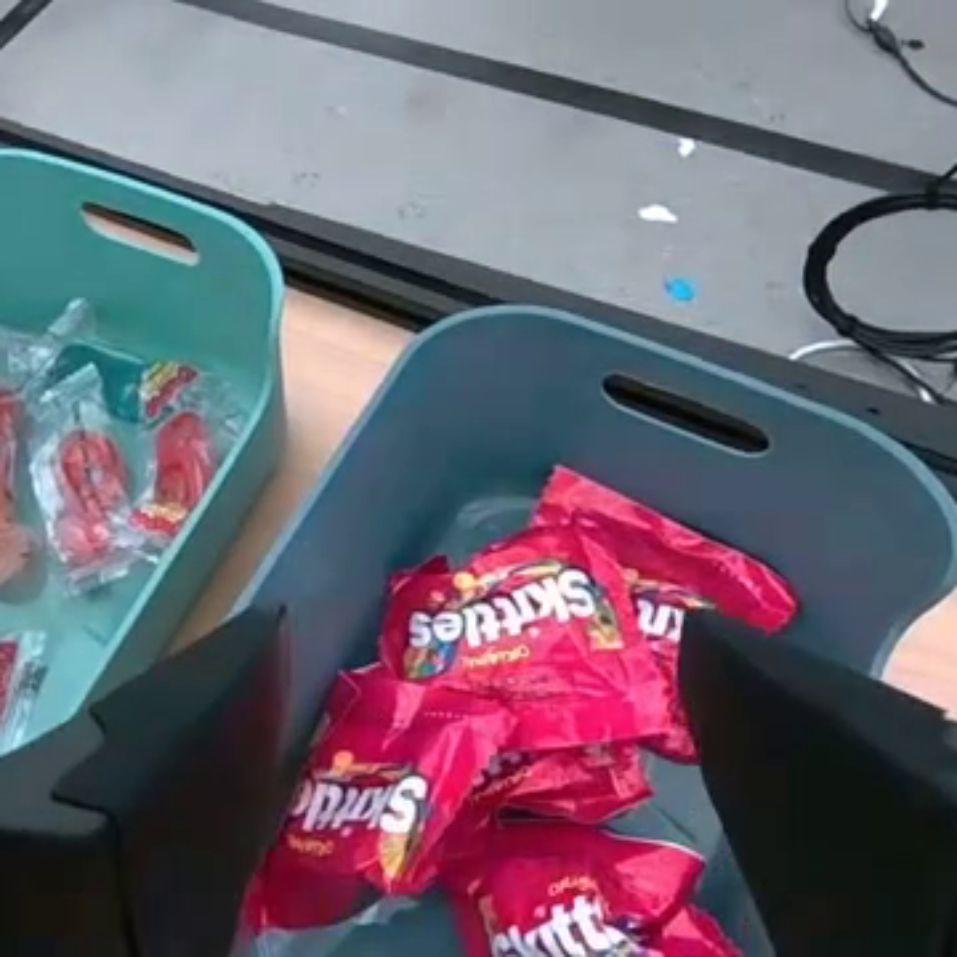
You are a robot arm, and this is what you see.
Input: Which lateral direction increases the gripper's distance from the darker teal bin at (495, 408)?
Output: left
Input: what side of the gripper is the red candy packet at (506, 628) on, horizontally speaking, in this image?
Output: right
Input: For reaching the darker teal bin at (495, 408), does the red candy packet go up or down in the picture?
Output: up
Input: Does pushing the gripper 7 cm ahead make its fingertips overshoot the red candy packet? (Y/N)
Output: N.
